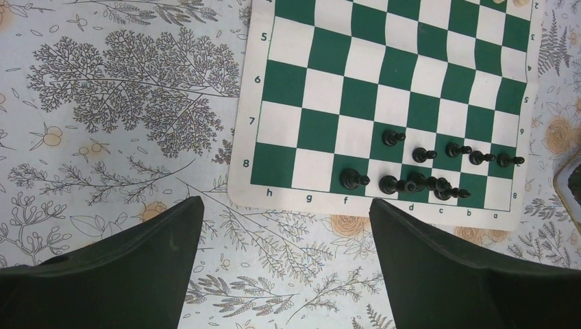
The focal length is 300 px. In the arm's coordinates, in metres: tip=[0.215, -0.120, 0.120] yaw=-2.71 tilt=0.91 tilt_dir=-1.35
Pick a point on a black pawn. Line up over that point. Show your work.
Black pawn: at (353, 179)
Where the gripper would land: (255, 189)
Offset right in the picture ≈ 0.090 m
Offset up in the picture ≈ 0.009 m
Picture right, in the arm's axes = (cos(yaw), sin(yaw)) = (cos(-2.71), sin(-2.71)) = (-0.908, -0.418)
Picture up, in the arm's axes = (-sin(yaw), cos(yaw)) = (0.418, -0.908)
Move = offset right × picture right + offset up × picture up = 0.090 × (-0.908, -0.418) + 0.009 × (0.418, -0.908) = (-0.078, -0.046) m
Target = tip + move = (0.215, -0.120) + (-0.078, -0.046) = (0.137, -0.166) m
Length of the move = √((-0.078)² + (-0.046)²) = 0.091 m
Already lined up (within 0.02 m)? 0.091 ≥ 0.02, so no
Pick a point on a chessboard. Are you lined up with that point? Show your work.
Chessboard: at (388, 92)
Where the gripper would land: (255, 189)
Offset right in the picture ≈ 0.131 m
Offset up in the picture ≈ 0.095 m
Picture right, in the arm's axes = (cos(yaw), sin(yaw)) = (cos(-2.71), sin(-2.71)) = (-0.908, -0.418)
Picture up, in the arm's axes = (-sin(yaw), cos(yaw)) = (0.418, -0.908)
Move = offset right × picture right + offset up × picture up = 0.131 × (-0.908, -0.418) + 0.095 × (0.418, -0.908) = (-0.079, -0.141) m
Target = tip + move = (0.215, -0.120) + (-0.079, -0.141) = (0.136, -0.261) m
Length of the move = √((-0.079)² + (-0.141)²) = 0.162 m
Lined up (within 0.02 m)? 0.162 ≥ 0.02, so no
